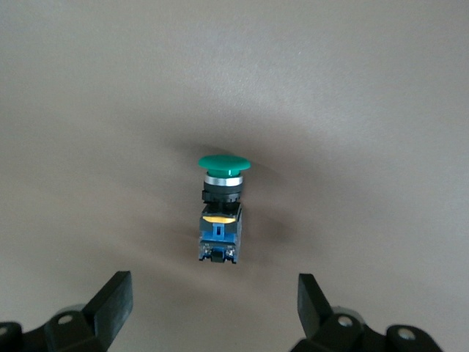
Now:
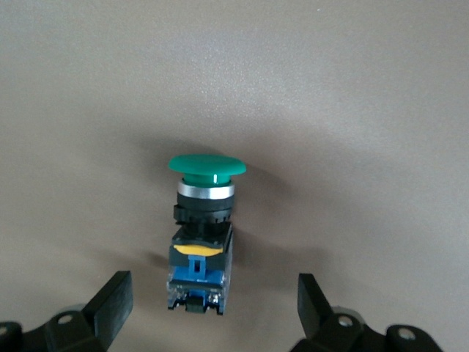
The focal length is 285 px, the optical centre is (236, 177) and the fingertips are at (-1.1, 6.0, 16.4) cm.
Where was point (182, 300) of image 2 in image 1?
[208, 254]
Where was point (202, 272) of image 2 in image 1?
[222, 234]
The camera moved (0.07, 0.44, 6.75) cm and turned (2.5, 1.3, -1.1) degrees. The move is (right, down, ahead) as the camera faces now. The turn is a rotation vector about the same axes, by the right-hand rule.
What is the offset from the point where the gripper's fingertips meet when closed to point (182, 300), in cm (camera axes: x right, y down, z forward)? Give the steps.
Match in image 1: (208, 254)
Lens distortion: small
Corrected for the turn = (208, 254) rotated by (-2.5, -1.3, 1.1) degrees = (199, 267)
Shift in y = 267 − 300 = -33 px
Pixels from centre = 267 − 177 = 90 px
Depth = (focal length × move down − pixels from centre × move ahead) ÷ shift = (285 × 0.44 − 90 × 6.75) ÷ (-33) = (125.4 − 607.5) ÷ (-33) = -482.1 ÷ (-33) = 14.6 cm
Right of the camera = (x − centre x) × depth ÷ focal length = (182 − 236) × 14.6 ÷ 285 = -2.8 cm
Down from the camera = (y − centre y) × depth ÷ focal length = (300 − 177) × 14.6 ÷ 285 = 6.3 cm
Offset = (right, down, depth) − fingertips = (-2.8, 6.3, 14.6) − (-1.1, 6.0, 16.4) = (-1.7, 0.3, -1.8) cm
Is that point where the fingertips would close? yes
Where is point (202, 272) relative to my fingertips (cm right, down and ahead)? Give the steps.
Match in image 1: (222, 234)
Lens distortion: small
Corrected for the turn = (222, 234) rotated by (-2.5, -1.3, 1.1) degrees = (214, 247)
Shift in y = 247 − 272 = -25 px
Pixels from centre = 247 − 177 = 70 px
Depth = (focal length × move down − pixels from centre × move ahead) ÷ shift = (285 × 0.44 − 70 × 6.75) ÷ (-25) = (125.4 − 472.5) ÷ (-25) = -347.1 ÷ (-25) = 13.9 cm
Right of the camera = (x − centre x) × depth ÷ focal length = (202 − 236) × 13.9 ÷ 285 = -1.7 cm
Down from the camera = (y − centre y) × depth ÷ focal length = (272 − 177) × 13.9 ÷ 285 = 4.6 cm
Offset = (right, down, depth) − fingertips = (-1.7, 4.6, 13.9) − (-1.1, 6.0, 16.4) = (-0.6, -1.4, -2.5) cm
Is that point where the fingertips would close? maybe
